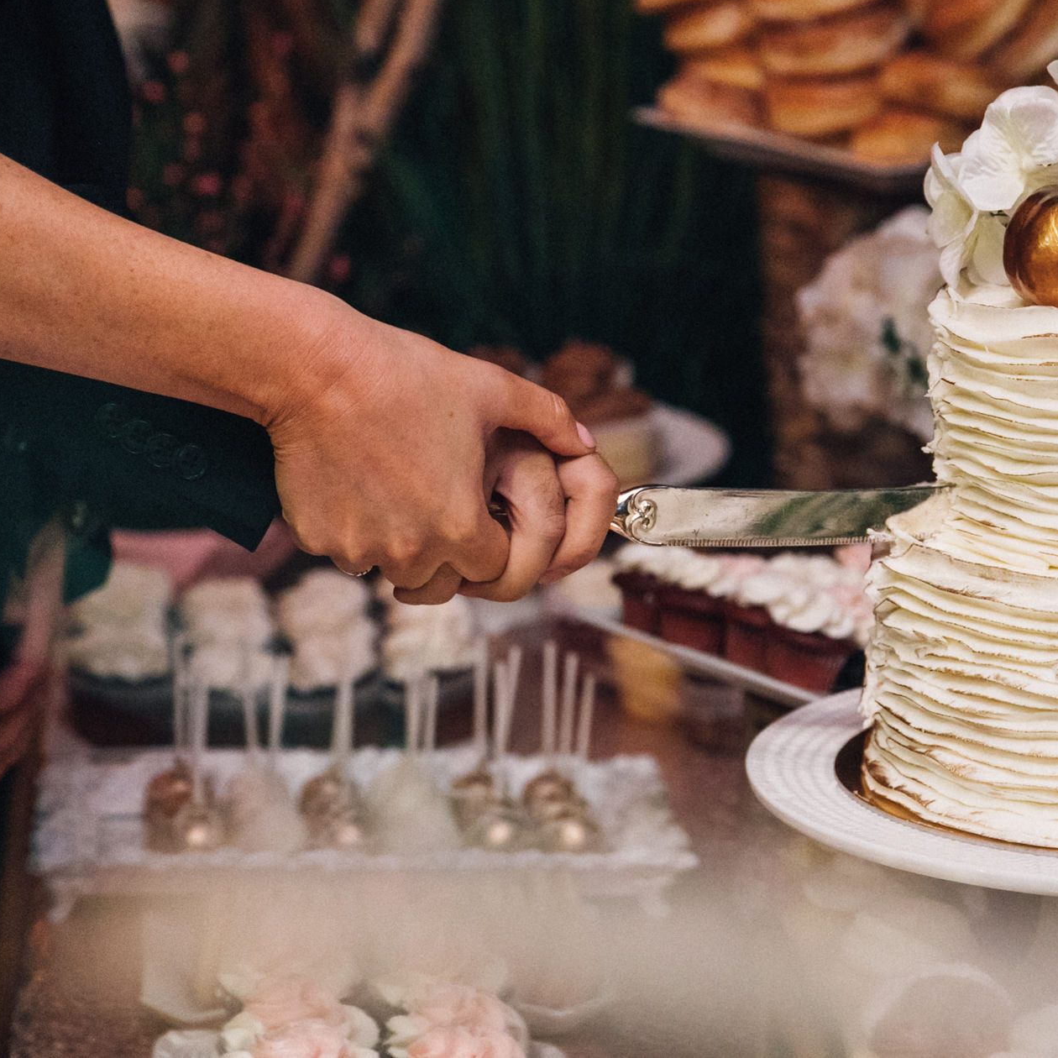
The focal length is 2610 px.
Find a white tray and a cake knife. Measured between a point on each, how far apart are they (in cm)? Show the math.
White tray: pixel (123, 859), depth ≈ 116.1 cm
Cake knife: pixel (758, 515), depth ≈ 100.3 cm
Offset in the image plane ≈ 31.8 cm
Depth offset = 116.1 - 100.3 = 15.8 cm
Straight-line distance = √(offset in the image plane² + depth offset²) = √(31.8² + 15.8²) = 35.5 cm
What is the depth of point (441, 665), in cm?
138.3
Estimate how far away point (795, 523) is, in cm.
101.0
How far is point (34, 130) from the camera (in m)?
1.037
